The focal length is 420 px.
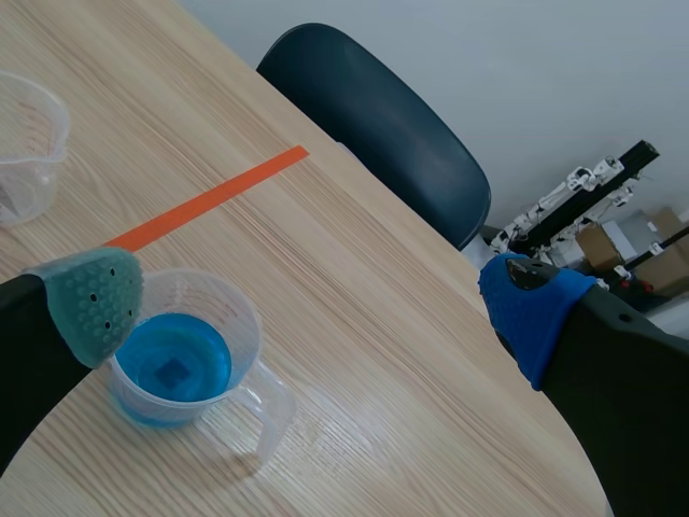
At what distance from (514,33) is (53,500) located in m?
1.38

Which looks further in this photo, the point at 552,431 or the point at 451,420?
the point at 552,431

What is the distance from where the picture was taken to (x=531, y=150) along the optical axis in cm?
153.1

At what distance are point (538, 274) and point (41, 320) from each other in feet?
0.34

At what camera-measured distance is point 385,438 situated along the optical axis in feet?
1.25

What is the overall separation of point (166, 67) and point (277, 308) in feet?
1.14

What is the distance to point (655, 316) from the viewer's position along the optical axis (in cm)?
191.7

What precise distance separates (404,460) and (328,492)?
80 millimetres

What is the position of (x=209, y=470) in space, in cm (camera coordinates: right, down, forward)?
(-10.2, 15.4, 30.0)

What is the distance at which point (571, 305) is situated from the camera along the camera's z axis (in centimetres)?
8.4

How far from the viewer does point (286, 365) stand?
375mm

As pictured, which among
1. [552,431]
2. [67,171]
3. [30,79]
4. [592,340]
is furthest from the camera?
[552,431]

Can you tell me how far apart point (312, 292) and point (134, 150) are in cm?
23.3

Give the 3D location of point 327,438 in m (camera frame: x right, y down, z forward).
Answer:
(-0.020, 0.154, 0.355)

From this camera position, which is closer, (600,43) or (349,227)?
(349,227)

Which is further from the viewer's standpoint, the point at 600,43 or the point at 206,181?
the point at 600,43

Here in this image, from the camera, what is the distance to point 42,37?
0.45m

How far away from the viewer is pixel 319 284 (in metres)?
0.44

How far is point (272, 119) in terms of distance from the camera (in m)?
0.56

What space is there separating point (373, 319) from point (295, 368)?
0.11 m

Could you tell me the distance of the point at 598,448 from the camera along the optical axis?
0.263 ft

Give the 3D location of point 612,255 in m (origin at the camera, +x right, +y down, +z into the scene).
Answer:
(1.160, -0.003, 1.857)

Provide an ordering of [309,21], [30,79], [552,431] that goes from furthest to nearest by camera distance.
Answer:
[309,21] → [552,431] → [30,79]
